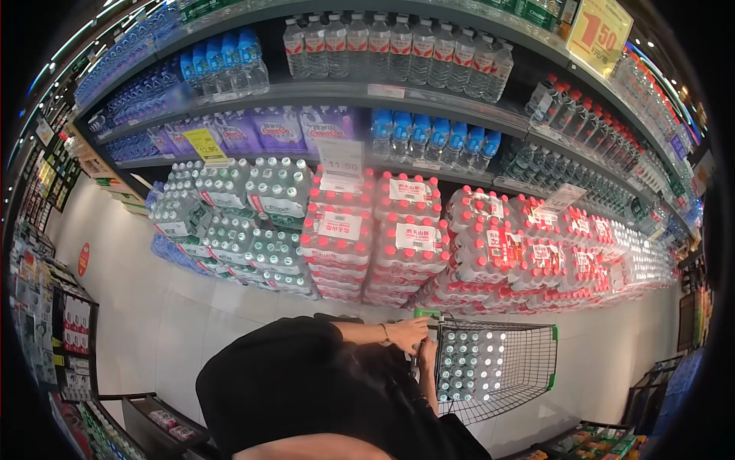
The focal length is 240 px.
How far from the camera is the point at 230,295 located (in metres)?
1.495

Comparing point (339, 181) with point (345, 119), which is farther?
point (339, 181)

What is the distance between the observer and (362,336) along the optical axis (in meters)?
0.530

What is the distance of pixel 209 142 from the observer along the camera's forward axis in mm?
710

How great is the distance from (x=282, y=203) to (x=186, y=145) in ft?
2.041

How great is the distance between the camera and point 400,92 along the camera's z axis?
553 mm

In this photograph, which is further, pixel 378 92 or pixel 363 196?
pixel 363 196

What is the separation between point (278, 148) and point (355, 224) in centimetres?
43.3

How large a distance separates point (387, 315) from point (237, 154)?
122.1 cm

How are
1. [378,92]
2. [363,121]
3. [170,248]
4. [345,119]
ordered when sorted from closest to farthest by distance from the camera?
[378,92]
[345,119]
[363,121]
[170,248]

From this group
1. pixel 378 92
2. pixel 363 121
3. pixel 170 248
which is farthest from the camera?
pixel 170 248

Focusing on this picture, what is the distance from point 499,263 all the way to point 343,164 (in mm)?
604

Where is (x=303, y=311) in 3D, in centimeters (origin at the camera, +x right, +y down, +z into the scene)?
(-40.4, 53.7, 150.8)

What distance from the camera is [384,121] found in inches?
27.50

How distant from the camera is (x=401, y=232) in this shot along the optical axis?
2.481 ft

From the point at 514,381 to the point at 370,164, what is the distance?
137.2cm

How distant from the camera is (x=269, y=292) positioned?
150.5 cm

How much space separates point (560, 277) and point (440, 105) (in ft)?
2.629

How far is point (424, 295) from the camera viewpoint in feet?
3.637

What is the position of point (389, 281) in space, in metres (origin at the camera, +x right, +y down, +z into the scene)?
(0.117, 0.215, 1.021)

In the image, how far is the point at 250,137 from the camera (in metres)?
0.788

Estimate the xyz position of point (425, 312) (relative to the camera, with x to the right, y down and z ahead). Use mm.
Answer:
(200, 257, 709)
